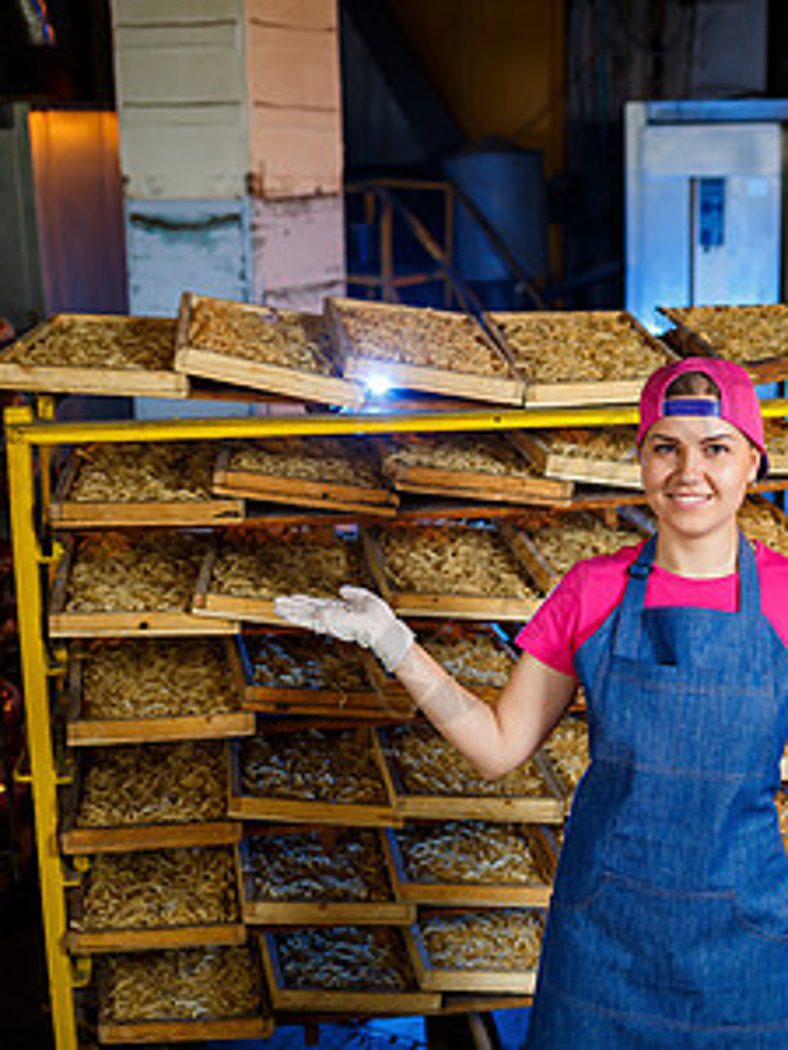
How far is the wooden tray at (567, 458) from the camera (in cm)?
351.8
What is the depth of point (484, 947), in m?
3.535
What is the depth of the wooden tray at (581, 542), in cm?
395.5
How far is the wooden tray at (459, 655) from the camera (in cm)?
397.0
